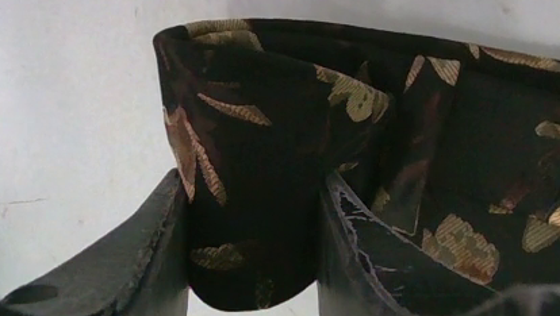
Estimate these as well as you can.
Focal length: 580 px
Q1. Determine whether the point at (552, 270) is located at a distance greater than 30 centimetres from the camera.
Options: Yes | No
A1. No

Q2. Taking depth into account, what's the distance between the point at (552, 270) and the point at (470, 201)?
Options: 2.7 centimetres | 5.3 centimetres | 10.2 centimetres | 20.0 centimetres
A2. 2.7 centimetres

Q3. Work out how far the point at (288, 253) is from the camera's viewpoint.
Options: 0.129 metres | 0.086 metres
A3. 0.129 metres

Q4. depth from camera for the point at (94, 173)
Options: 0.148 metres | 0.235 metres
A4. 0.235 metres

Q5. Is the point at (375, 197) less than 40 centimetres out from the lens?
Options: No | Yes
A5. Yes

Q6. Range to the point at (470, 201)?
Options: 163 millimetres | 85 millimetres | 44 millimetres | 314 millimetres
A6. 163 millimetres

